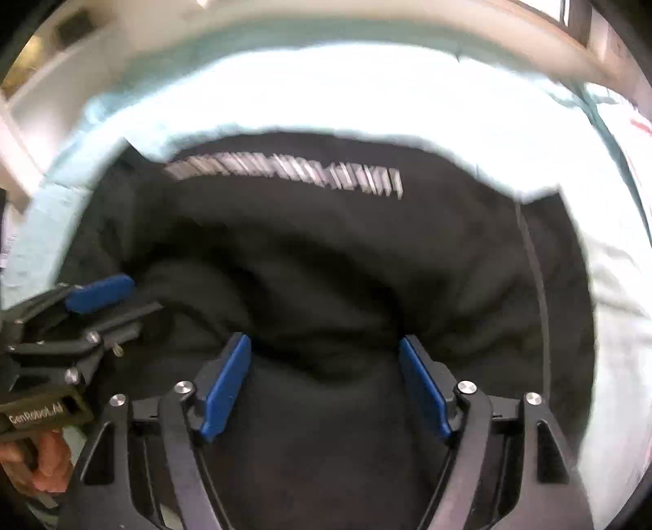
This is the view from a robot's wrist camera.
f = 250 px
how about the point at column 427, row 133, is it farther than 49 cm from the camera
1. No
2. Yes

1

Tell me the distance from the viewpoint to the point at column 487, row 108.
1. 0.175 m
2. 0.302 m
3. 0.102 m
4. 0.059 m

2

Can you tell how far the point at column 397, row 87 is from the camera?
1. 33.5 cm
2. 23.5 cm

1

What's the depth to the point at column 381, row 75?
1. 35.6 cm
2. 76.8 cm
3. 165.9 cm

1

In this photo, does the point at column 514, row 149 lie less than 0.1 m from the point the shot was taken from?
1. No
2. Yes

1

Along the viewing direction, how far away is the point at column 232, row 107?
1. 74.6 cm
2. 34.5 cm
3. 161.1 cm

2

